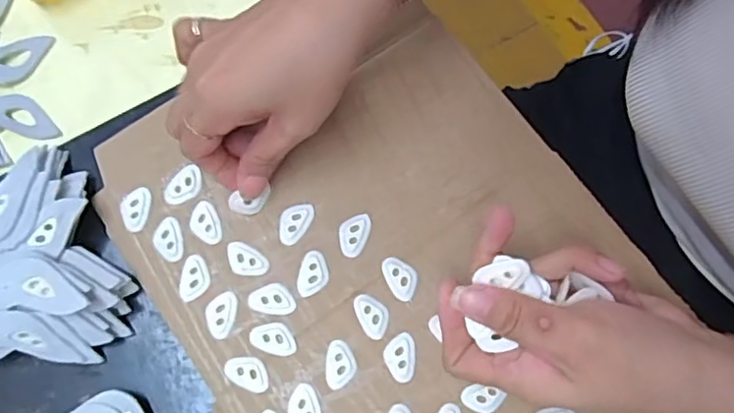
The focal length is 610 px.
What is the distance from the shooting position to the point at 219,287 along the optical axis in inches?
13.50

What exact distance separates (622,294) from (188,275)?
230mm

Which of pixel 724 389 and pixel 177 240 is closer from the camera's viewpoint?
pixel 724 389

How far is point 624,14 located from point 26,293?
1274 millimetres

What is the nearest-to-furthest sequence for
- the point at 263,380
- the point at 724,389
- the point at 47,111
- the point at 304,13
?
the point at 724,389 < the point at 304,13 < the point at 263,380 < the point at 47,111

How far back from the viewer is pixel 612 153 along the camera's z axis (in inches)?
19.44

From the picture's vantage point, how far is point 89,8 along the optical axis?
1.373ft

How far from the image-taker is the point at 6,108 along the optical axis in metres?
0.398

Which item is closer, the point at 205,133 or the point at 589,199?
the point at 205,133

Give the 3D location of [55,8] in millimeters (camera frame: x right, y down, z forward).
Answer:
(-206, -131, 415)

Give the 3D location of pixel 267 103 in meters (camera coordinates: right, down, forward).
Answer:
(-0.048, -0.050, 0.300)

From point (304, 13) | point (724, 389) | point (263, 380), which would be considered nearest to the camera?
point (724, 389)

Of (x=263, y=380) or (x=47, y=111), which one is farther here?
(x=47, y=111)

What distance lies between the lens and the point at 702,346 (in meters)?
0.254

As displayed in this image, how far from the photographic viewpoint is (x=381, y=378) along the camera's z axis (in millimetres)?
330

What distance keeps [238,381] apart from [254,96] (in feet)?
0.500

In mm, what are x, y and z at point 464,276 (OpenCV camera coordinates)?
(56, 40, 345)

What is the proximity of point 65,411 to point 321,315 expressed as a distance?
14.5 cm

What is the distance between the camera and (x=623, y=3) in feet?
4.136

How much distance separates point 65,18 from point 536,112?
41.4 cm

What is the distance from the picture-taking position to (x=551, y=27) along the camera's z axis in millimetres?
1244

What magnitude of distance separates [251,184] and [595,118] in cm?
31.1

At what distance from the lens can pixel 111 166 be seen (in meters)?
0.364
